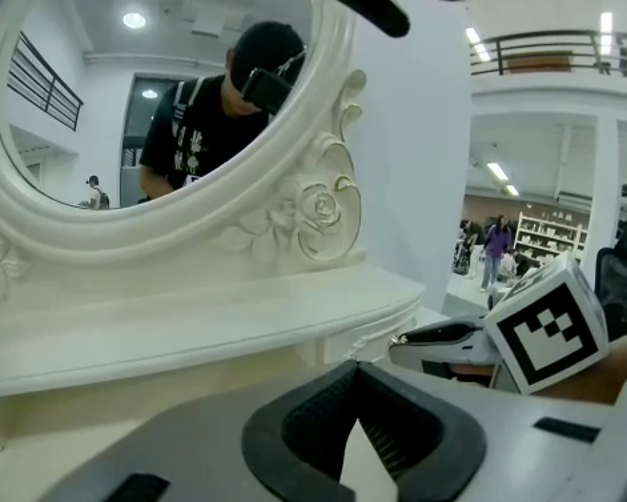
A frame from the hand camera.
how far away is pixel (x=344, y=374) from pixel (x=353, y=209)
Answer in inches. Roughly is fine. Digits only.
10

which of pixel (x=449, y=251) and pixel (x=344, y=349) does the camera see from farther away
pixel (x=449, y=251)

Relative to the camera, is pixel (x=296, y=324) nearer than pixel (x=244, y=277)? Reply YES or NO.
YES

Pixel (x=344, y=374) closer than pixel (x=353, y=209)? Reply YES or NO.
YES

Length of the straight line joining pixel (x=344, y=349) and pixel (x=449, y=251)? Answer in inches. Roughly is fine. Digits only.
24

What's the distance to pixel (x=340, y=278) from the camera position? Answer in inches. Roughly is fine. Digits only.
11

